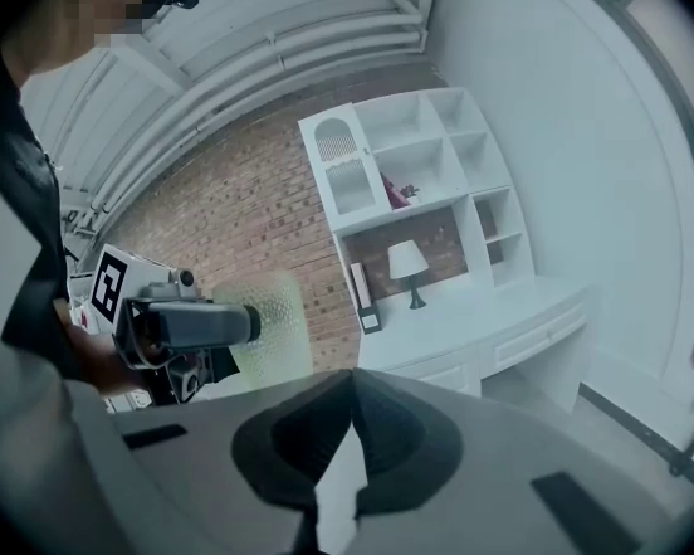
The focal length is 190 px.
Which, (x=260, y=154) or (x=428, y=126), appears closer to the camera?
(x=428, y=126)

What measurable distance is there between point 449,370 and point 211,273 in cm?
159.7

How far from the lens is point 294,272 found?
1.224 meters

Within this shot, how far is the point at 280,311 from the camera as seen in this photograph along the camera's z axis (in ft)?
0.455

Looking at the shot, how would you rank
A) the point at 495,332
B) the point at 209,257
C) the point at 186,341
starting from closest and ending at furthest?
the point at 186,341, the point at 495,332, the point at 209,257

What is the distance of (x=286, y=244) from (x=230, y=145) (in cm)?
96.8

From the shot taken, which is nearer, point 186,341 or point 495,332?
point 186,341

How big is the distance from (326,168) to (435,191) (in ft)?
2.153

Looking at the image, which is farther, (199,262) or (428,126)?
(199,262)

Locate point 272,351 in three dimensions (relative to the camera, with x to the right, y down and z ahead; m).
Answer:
(-0.057, 0.057, 0.135)

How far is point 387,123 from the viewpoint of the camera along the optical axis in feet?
3.189

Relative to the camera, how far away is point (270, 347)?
0.134 metres

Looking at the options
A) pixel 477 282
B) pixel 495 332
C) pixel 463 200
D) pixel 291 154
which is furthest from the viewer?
pixel 291 154

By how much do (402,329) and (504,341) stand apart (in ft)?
1.311

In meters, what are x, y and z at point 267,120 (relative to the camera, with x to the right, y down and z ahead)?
(-0.611, -1.190, 1.141)

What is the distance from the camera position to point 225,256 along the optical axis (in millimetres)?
1264

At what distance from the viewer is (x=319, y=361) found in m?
1.268

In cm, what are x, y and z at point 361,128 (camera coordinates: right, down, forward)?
(6.7, -72.8, 79.2)

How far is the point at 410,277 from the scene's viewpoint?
0.997m

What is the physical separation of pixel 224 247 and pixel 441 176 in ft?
4.983

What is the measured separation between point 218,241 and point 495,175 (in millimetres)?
1862

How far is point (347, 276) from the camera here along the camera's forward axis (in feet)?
2.923

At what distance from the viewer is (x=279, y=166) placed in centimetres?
116.6
